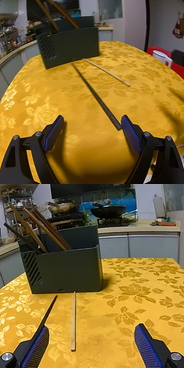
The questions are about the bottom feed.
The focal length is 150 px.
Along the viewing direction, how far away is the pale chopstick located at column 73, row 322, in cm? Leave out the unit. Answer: 27.1
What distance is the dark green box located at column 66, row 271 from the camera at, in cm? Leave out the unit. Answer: 37.0
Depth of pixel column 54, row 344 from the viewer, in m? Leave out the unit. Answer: 0.223
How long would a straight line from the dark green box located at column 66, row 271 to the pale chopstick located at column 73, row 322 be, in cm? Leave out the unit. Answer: 14.2
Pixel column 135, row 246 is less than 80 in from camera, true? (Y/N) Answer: Y
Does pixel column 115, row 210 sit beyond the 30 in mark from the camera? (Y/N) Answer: Y
